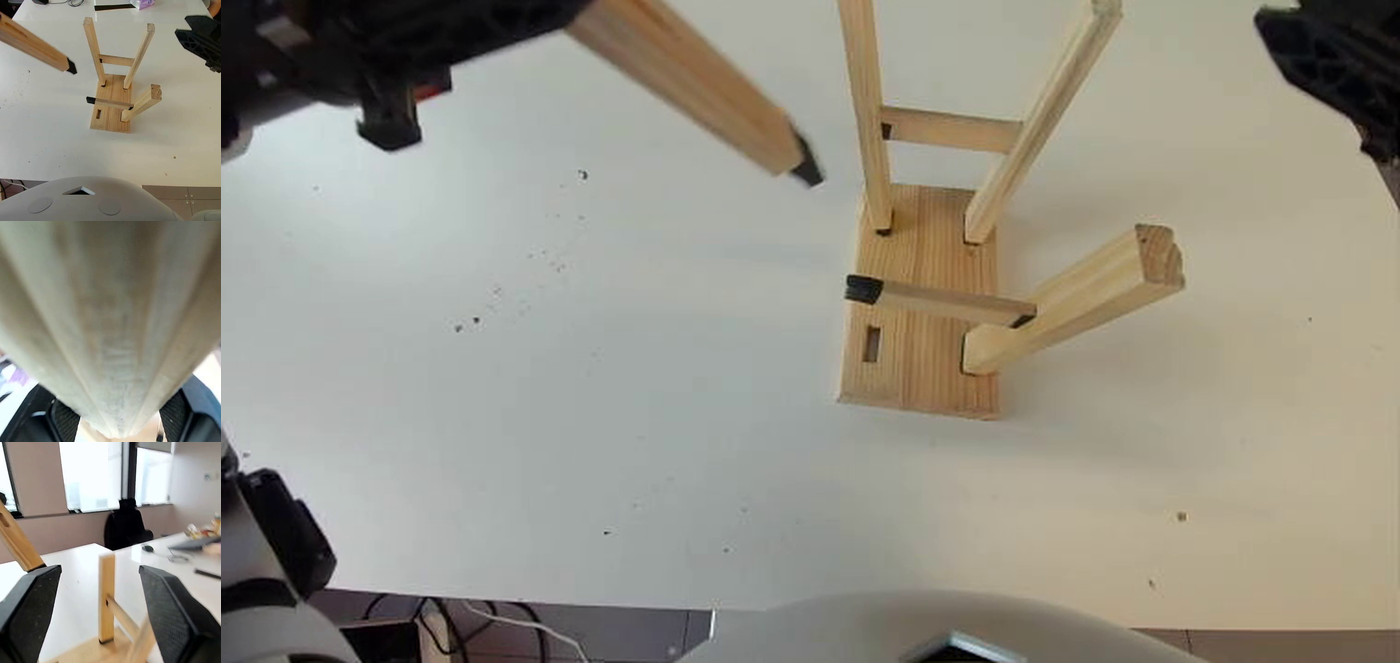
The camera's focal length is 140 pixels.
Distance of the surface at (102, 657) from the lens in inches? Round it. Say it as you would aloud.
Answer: Eleven inches
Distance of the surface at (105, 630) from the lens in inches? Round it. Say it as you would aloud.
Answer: Twelve inches
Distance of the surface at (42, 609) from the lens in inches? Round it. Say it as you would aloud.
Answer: Three inches
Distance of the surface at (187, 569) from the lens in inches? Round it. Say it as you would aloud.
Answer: Twenty-seven inches
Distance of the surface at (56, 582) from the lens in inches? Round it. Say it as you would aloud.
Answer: Four inches
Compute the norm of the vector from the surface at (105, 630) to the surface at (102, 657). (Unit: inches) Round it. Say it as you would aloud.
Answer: Two inches
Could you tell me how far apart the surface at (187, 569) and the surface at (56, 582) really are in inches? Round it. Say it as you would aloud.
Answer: Twenty-eight inches
